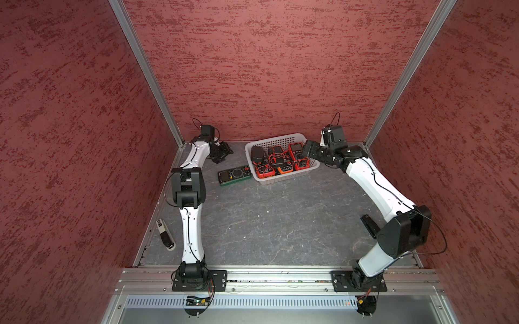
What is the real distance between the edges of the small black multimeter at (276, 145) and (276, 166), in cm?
12.6
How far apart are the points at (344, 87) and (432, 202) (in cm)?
63.6
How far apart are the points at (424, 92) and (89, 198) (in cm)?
132.0
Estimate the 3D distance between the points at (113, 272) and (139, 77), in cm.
79.9
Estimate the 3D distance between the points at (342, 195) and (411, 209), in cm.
55.1
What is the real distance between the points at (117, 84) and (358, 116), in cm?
115.9
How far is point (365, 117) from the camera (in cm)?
112.8
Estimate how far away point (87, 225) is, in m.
0.615
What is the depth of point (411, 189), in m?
0.905
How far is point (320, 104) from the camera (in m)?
1.054
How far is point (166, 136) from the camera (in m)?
1.116
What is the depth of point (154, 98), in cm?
98.7
